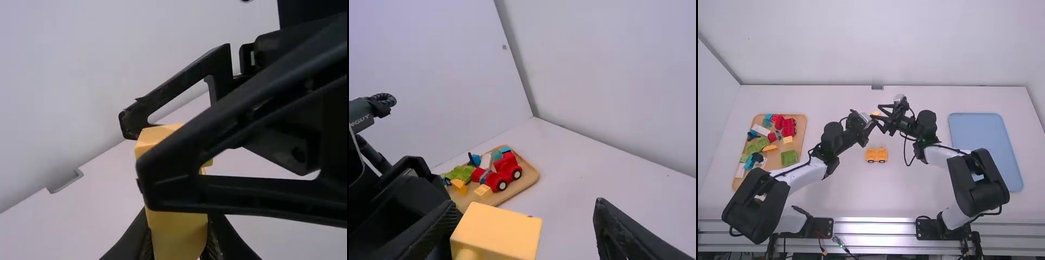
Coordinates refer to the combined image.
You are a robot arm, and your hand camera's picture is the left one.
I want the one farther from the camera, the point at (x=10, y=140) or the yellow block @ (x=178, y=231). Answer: point at (x=10, y=140)
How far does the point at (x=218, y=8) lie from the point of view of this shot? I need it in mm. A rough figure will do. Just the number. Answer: 632
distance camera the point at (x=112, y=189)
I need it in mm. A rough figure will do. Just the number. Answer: 390
